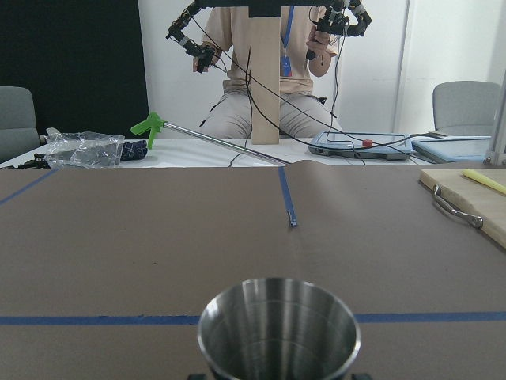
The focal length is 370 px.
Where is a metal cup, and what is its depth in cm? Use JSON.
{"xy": [267, 328], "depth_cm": 16.4}
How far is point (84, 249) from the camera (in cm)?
39.0
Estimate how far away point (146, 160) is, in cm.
108.7
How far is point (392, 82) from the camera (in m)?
2.494
